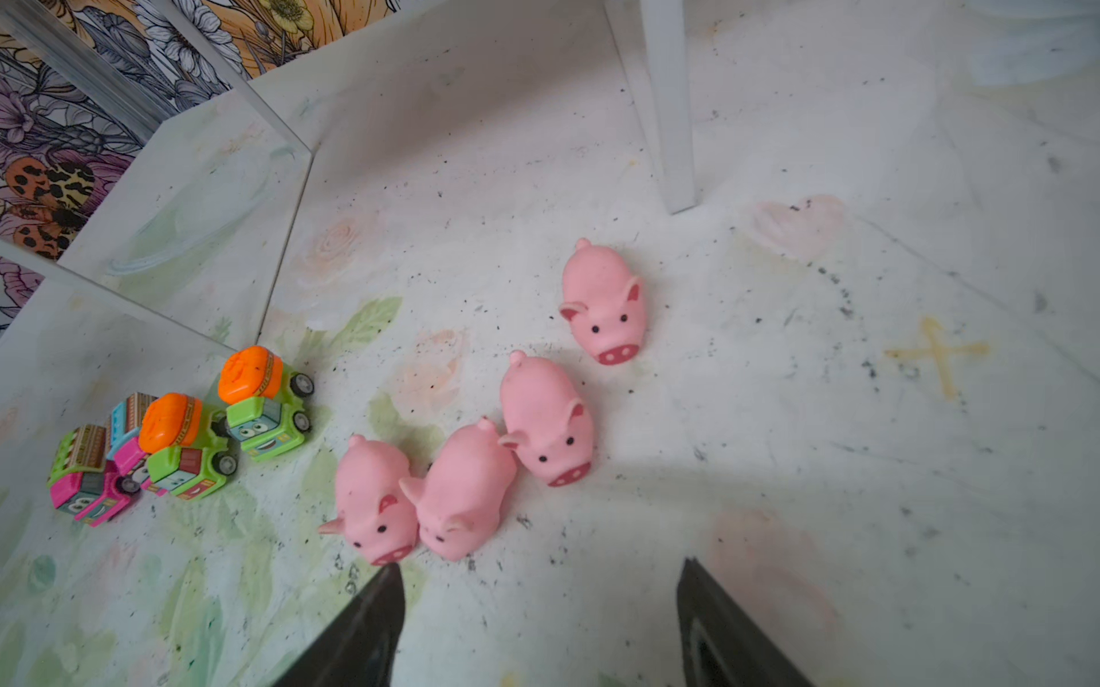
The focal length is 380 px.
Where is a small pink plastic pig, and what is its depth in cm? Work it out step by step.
Position in the image: (601, 308)
Endpoints: (597, 360), (610, 248)
Span in the image = √((610 − 597)² + (360 − 248)²) = 113 px
True span ≈ 4.3 cm
Depth = focal length × true span ÷ span in the image = 380 × 4.3 ÷ 113 = 14.5 cm
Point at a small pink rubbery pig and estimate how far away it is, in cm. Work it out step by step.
Position in the image: (552, 427)
Endpoints: (504, 418), (592, 419)
Span in the image = √((592 − 504)² + (419 − 418)²) = 88 px
True span ≈ 3.2 cm
Depth = focal length × true span ÷ span in the image = 380 × 3.2 ÷ 88 = 13.8 cm
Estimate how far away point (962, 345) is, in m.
0.123
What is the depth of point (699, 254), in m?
0.170
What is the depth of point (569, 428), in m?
0.133
